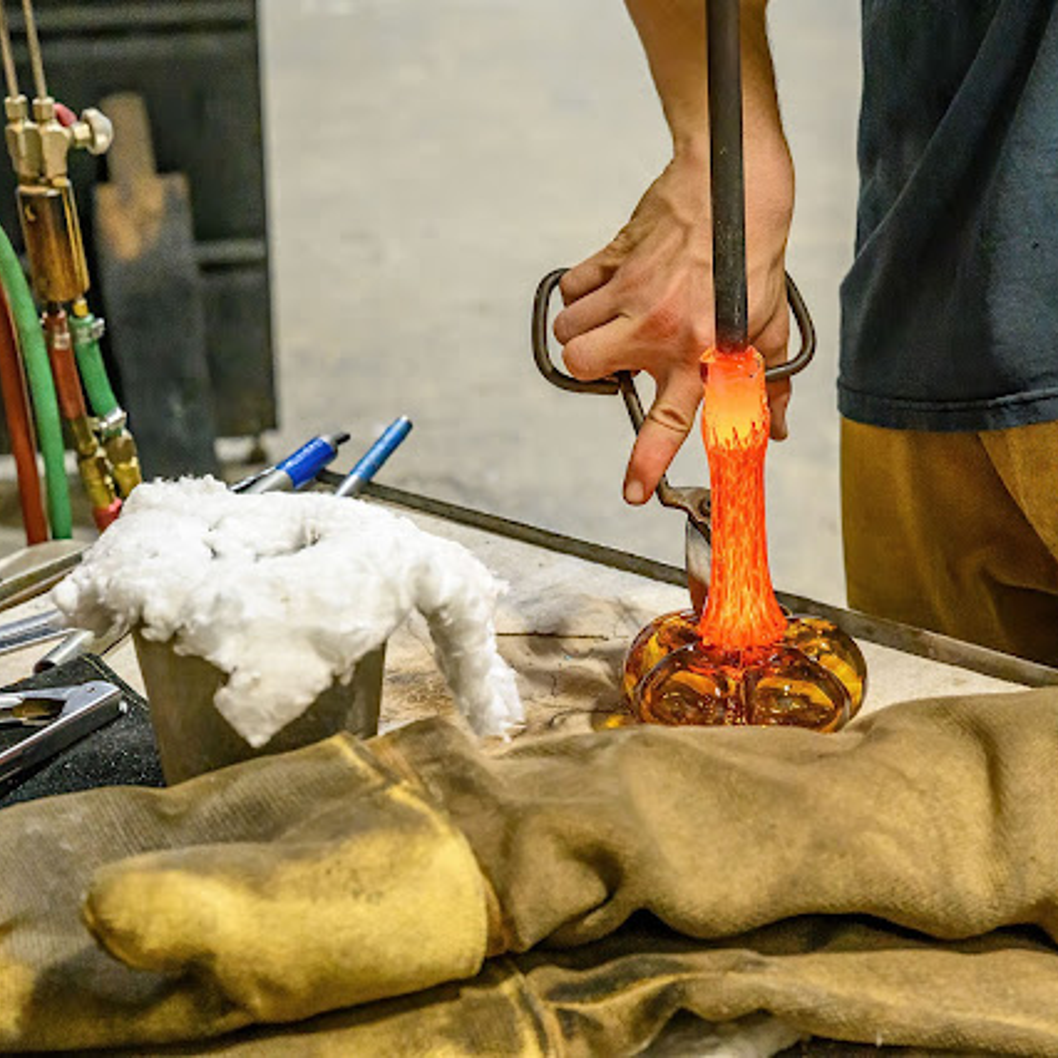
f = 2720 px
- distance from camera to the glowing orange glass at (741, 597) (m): 1.48
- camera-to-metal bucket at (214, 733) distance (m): 1.31
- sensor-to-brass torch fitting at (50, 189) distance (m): 1.87
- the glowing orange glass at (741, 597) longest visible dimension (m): 0.20
